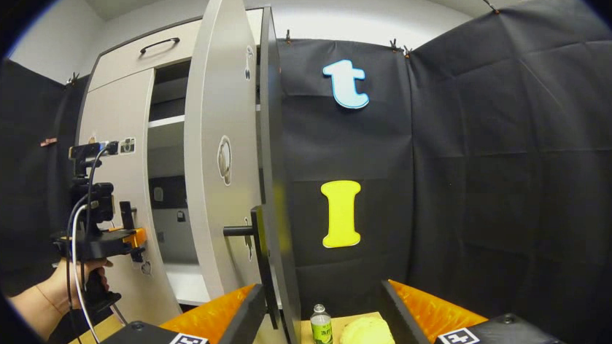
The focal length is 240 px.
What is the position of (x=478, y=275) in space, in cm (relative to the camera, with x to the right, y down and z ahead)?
(65.1, 44.1, 62.9)

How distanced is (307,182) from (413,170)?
20.24 inches

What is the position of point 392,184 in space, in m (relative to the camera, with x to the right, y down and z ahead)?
(0.394, 0.064, 1.010)

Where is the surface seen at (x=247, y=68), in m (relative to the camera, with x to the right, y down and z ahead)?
(-0.096, -0.192, 0.338)

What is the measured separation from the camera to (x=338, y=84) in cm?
99.2

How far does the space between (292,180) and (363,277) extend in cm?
61.4

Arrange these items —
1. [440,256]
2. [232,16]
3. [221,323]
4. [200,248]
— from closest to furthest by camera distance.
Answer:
[221,323], [200,248], [232,16], [440,256]

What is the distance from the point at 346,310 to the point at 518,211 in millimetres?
924

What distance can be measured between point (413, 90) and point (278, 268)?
1111mm

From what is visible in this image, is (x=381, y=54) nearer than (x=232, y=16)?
No

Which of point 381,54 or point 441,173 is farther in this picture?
point 381,54

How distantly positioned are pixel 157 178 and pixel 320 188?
642 mm

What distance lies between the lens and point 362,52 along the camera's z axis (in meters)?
1.051

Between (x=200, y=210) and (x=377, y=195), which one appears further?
(x=377, y=195)

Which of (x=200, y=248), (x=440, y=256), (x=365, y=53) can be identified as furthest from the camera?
(x=365, y=53)

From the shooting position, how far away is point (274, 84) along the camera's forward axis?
0.536 meters

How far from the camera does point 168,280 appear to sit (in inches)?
16.08

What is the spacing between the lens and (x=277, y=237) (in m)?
0.401

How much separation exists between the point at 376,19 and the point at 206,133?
4.803ft

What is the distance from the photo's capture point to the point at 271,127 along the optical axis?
43.9cm

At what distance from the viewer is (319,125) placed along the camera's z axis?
3.218 ft

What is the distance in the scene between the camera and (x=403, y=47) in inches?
42.68

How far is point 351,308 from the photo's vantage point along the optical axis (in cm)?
96.2
